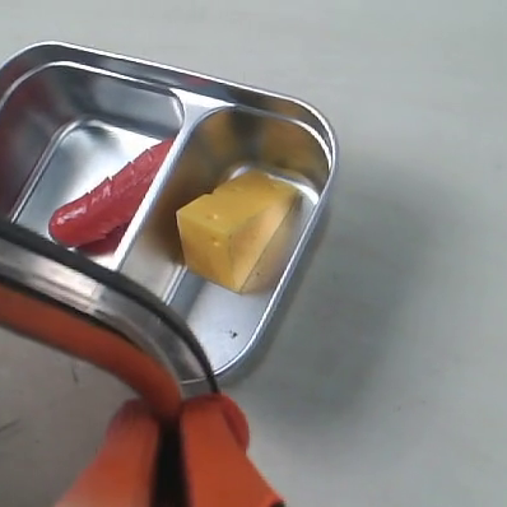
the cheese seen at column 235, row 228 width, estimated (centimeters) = 4.6
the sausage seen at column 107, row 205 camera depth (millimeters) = 357
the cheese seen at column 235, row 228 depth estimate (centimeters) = 30.8
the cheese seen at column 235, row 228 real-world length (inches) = 2.7
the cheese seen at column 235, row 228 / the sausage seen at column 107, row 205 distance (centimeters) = 8.5
